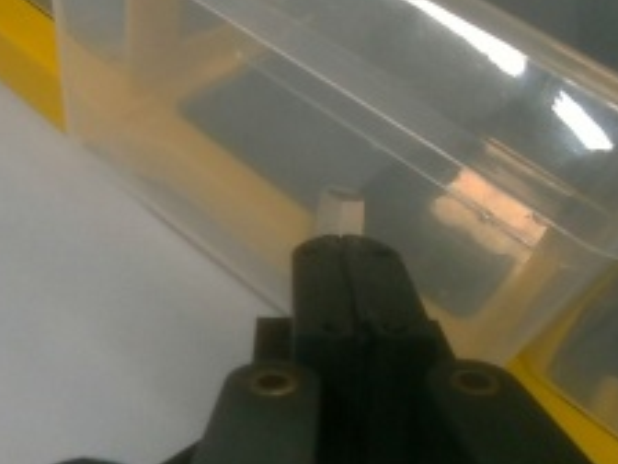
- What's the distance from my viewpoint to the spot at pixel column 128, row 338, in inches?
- 5.9 inches
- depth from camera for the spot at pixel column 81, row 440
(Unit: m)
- 0.131 meters
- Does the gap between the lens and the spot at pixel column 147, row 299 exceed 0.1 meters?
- Yes
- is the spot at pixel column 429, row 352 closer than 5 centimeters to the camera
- No
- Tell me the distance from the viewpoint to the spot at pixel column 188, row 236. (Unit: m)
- 0.172 meters
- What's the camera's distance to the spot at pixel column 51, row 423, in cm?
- 13.1 centimeters
